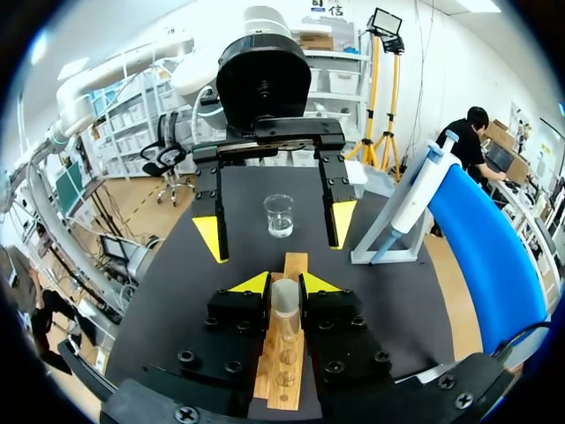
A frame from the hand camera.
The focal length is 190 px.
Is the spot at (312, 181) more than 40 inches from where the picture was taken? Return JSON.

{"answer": false}

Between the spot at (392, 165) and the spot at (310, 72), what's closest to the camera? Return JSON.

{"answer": "spot at (310, 72)"}

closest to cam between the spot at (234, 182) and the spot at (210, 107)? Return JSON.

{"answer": "spot at (210, 107)"}

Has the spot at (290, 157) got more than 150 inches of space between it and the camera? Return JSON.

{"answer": false}

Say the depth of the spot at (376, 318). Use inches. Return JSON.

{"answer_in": 10}

